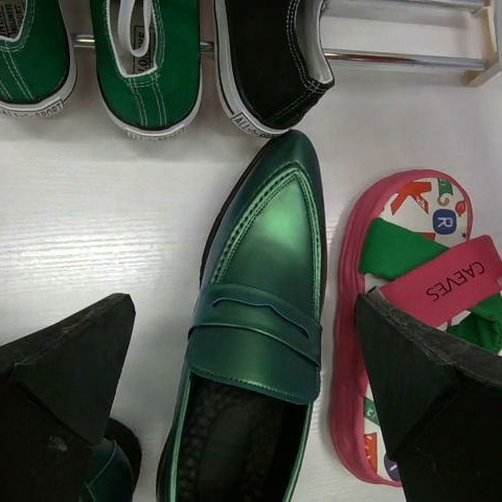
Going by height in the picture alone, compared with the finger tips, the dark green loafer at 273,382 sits lower.
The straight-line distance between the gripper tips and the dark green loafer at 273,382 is 10 cm.
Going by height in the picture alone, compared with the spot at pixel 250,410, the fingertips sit higher.
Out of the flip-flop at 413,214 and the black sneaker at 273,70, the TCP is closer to the black sneaker.
